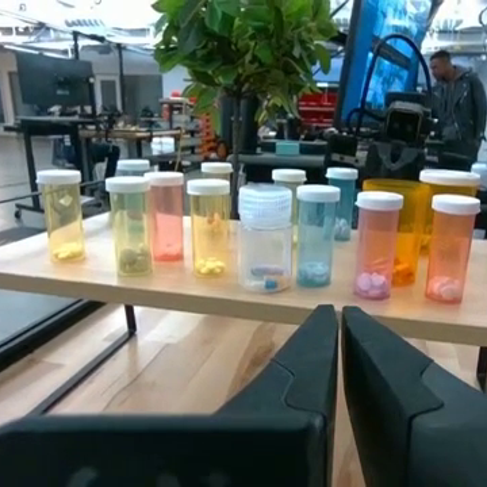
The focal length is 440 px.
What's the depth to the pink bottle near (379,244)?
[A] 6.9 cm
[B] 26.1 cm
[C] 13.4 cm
[B] 26.1 cm
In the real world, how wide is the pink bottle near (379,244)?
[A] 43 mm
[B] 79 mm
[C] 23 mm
[C] 23 mm
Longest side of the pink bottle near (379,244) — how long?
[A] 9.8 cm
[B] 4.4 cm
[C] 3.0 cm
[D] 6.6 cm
[D] 6.6 cm
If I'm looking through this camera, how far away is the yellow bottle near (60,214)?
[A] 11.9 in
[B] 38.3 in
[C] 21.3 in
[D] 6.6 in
[A] 11.9 in
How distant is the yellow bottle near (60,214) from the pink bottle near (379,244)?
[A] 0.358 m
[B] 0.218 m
[B] 0.218 m
